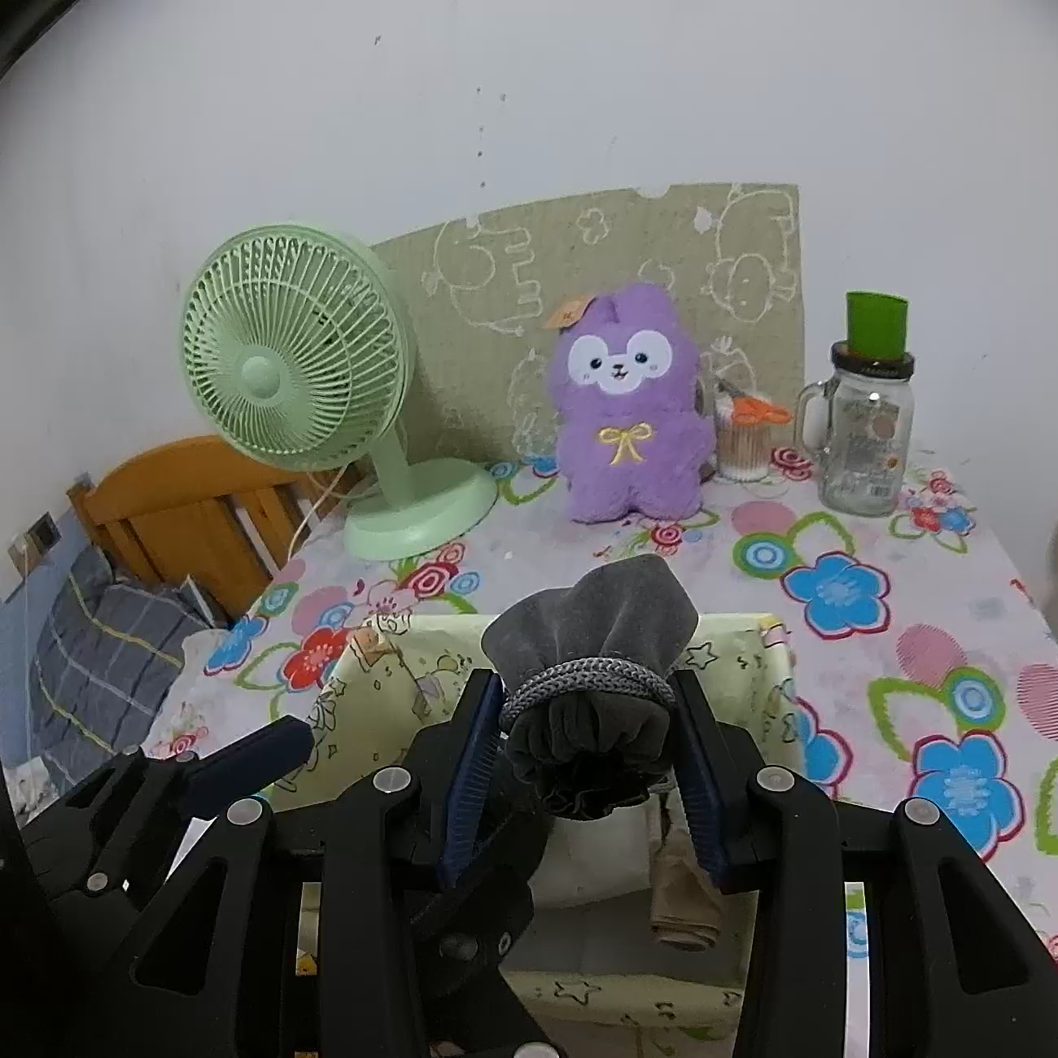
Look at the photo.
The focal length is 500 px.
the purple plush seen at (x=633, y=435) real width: 0.117 meters
